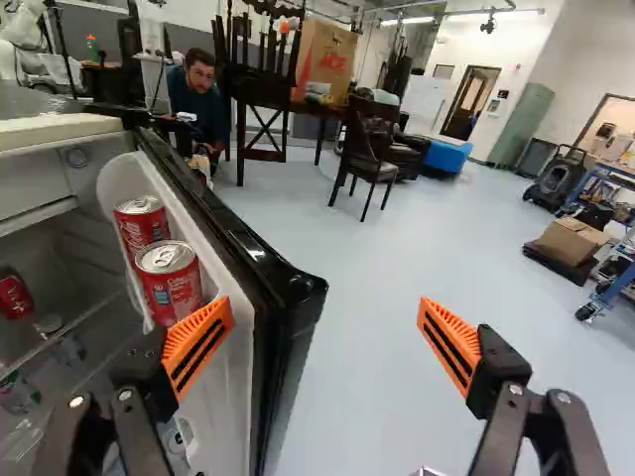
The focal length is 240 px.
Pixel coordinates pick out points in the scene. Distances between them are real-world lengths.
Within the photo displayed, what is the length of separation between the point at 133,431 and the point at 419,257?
1887 millimetres

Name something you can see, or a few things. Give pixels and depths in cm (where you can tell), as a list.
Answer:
- big carton (319, 64): 220.8 cm
- red can (16, 297)
- blue wheeled cart (616, 288)
- brown cardboard box (571, 240): 208.6 cm
- open fridge (60, 134): 30.7 cm
- floor (367, 327): 116.5 cm

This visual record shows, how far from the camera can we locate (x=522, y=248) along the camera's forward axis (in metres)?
2.333

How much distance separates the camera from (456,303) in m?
1.440

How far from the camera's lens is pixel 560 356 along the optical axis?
1.243 metres

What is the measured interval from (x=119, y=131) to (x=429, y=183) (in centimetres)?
384.4

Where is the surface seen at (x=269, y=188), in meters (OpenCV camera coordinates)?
(-0.560, -0.565, 2.300)

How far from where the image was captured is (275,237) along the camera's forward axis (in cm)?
164.7

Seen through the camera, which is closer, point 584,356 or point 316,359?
point 316,359

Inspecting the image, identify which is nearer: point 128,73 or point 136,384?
point 136,384

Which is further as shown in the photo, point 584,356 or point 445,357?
point 584,356

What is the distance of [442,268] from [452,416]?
3.465 feet

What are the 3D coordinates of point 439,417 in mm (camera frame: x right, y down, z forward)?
(418, 639, 878)

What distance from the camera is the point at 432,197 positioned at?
3070 mm

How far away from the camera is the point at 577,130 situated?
5.167 m

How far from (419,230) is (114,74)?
307.1 cm

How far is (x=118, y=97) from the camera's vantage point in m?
2.180

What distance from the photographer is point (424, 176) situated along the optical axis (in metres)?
3.987
